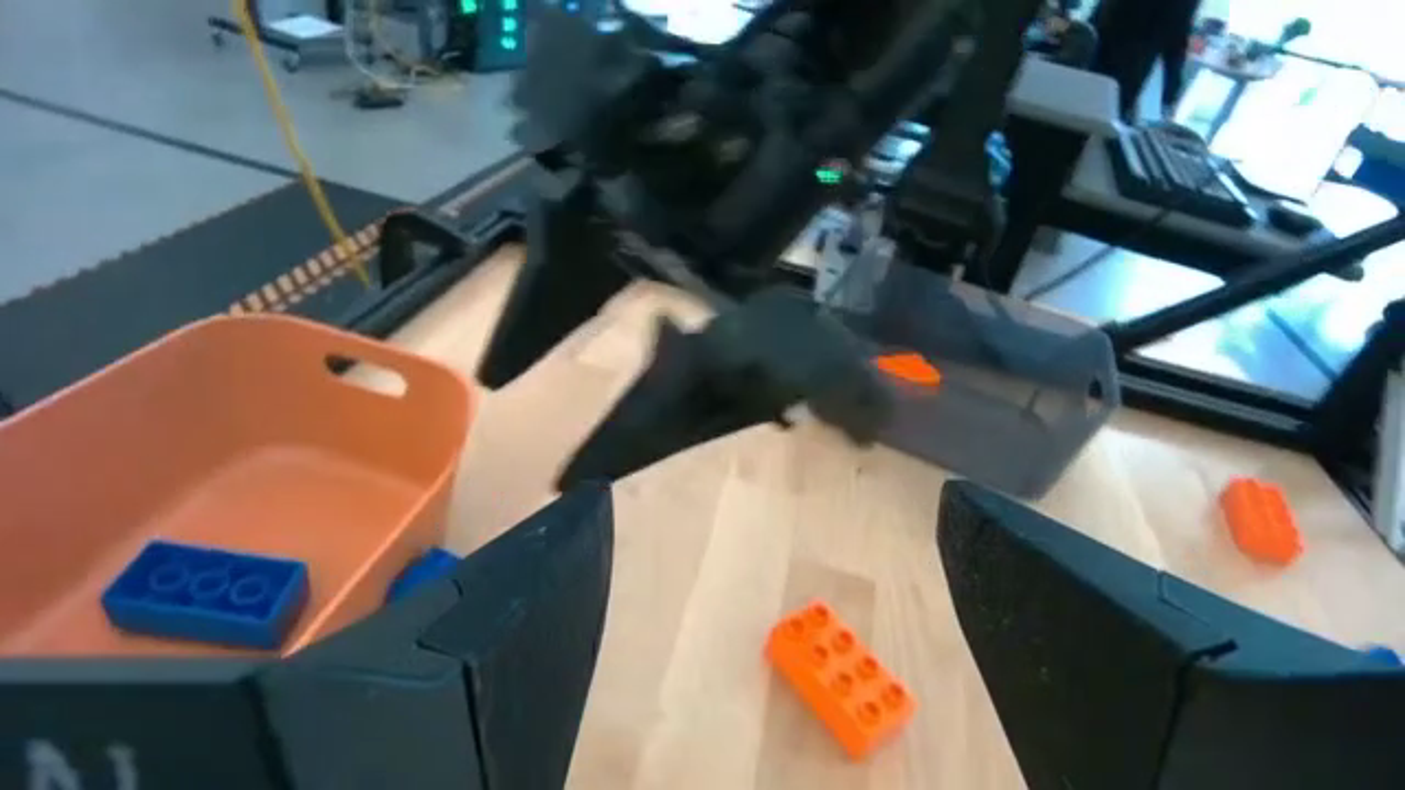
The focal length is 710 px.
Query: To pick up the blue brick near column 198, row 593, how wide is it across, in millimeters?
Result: 37 mm.
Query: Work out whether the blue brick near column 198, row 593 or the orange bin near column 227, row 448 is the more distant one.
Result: The orange bin.
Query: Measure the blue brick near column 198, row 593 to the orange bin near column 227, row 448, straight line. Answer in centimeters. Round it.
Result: 10 cm.
